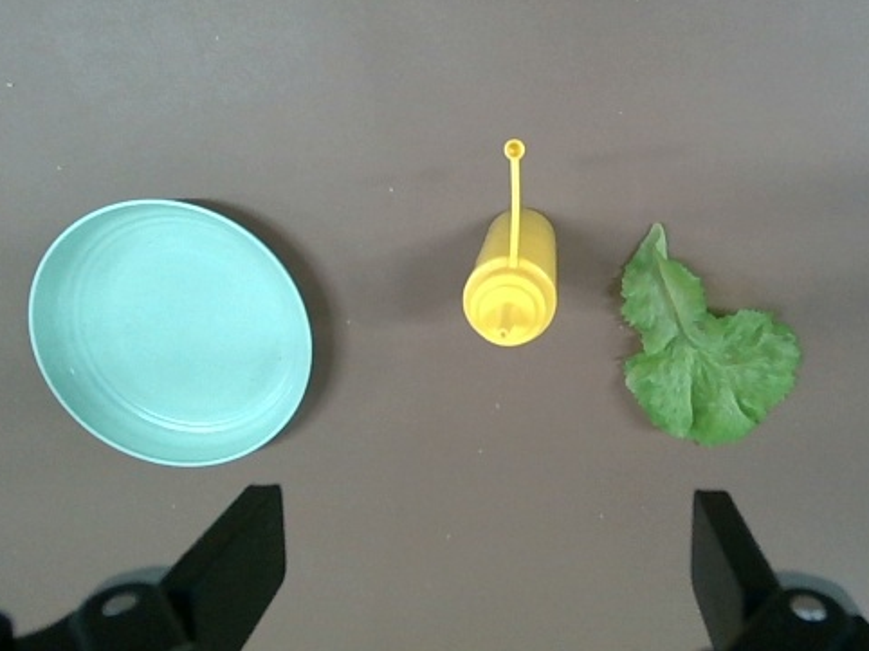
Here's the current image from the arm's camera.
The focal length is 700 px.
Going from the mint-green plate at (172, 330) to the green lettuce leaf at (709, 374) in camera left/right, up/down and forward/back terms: 38.8 centimetres right, 3.0 centimetres down and 0.4 centimetres back.
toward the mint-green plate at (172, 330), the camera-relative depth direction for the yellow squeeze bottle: farther
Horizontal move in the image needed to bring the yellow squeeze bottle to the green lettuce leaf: right.
